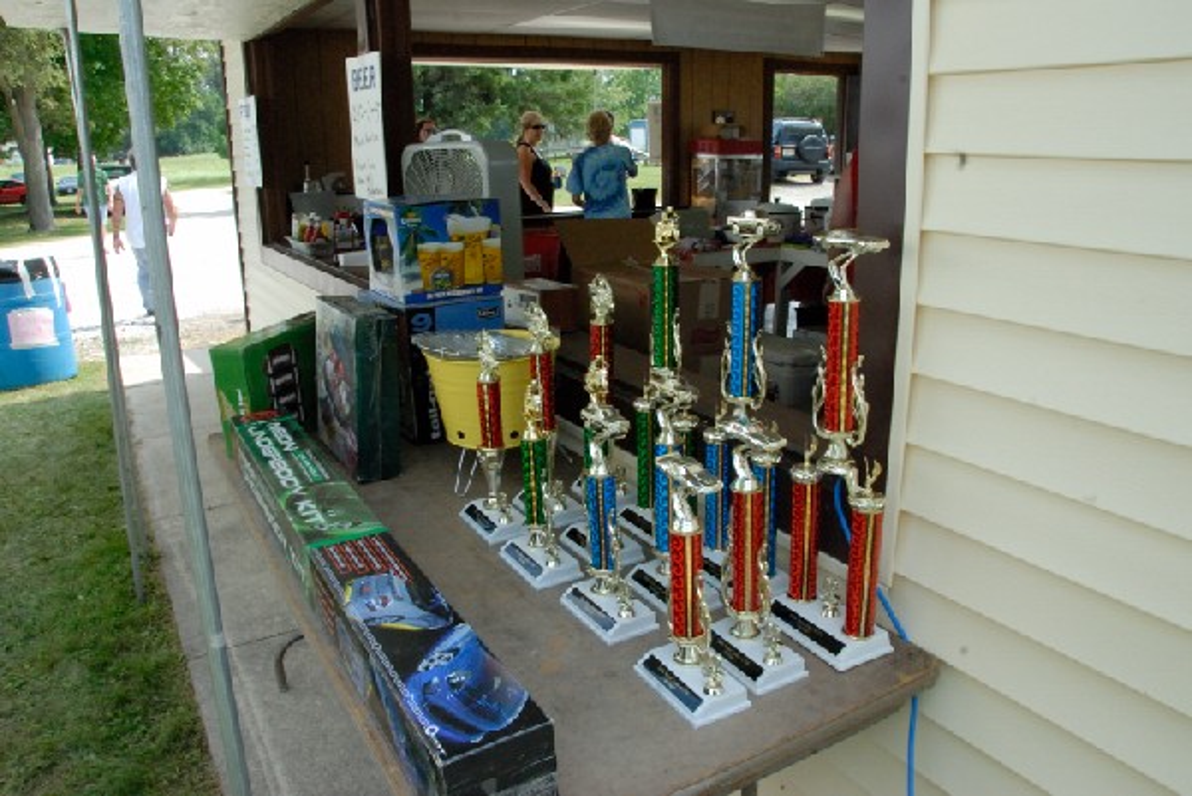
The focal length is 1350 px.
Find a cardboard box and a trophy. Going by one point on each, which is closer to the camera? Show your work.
Cardboard box: at (358, 386), depth: about 240.0 cm
Trophy: at (839, 465), depth: about 202.6 cm
Comparison: 202.6 < 240.0
Closer: trophy
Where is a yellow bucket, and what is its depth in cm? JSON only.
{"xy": [465, 390], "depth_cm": 237.1}
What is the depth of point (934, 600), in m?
2.083
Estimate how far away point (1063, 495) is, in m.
1.970
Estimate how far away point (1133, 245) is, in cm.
189.8
